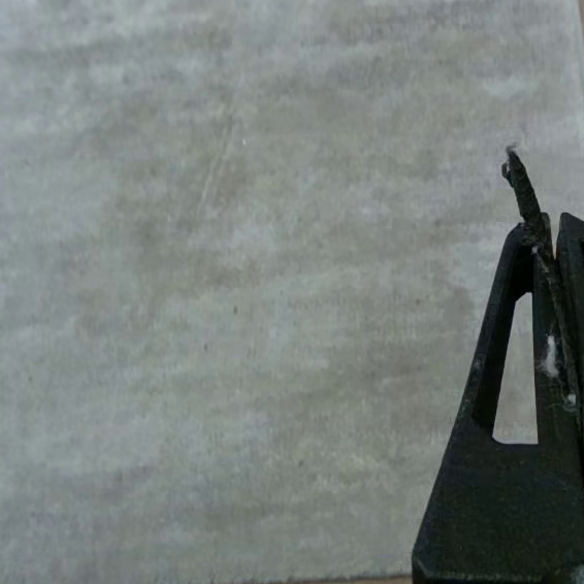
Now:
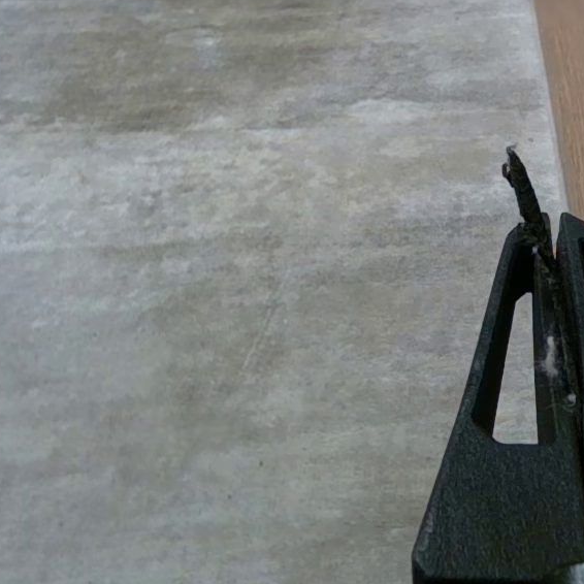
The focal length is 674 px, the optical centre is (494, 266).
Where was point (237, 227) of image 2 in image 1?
[174, 20]
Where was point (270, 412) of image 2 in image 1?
[239, 251]
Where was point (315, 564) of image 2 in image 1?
[304, 417]
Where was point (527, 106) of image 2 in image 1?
out of view
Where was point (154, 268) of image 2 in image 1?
[81, 77]
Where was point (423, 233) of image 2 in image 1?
[400, 24]
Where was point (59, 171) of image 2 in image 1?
out of view
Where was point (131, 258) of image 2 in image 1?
[52, 64]
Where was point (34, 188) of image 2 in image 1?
out of view
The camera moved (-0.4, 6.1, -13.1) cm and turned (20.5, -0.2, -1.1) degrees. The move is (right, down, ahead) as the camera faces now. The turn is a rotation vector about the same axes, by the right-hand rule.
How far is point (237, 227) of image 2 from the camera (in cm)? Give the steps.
In image 1: (174, 20)
Lens distortion: small
With the camera's turn undone = (174, 20) rotated by (-20.5, 0.2, 1.1) degrees = (199, 266)
Shift in y = 266 − 227 = 39 px
Pixels from centre = 266 − 266 = 0 px
Depth = (focal length × move down − pixels from centre × move ahead) / shift = (674 × 6.1 − 0 × (-13.1)) / 39 = (4111.4 − 0) / 39 = 4111.4 / 39 = 105.4 cm
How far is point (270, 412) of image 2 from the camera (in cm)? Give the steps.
In image 1: (239, 251)
Lens distortion: small
With the camera's turn undone = (239, 251) rotated by (-20.5, 0.2, 1.1) degrees = (225, 496)
Shift in y = 496 − 412 = 84 px
Pixels from centre = 496 − 266 = 230 px
Depth = (focal length × move down − pixels from centre × move ahead) / shift = (674 × 6.1 − 230 × (-13.1)) / 84 = (4111.4 − (-3013)) / 84 = 7124.4 / 84 = 84.8 cm
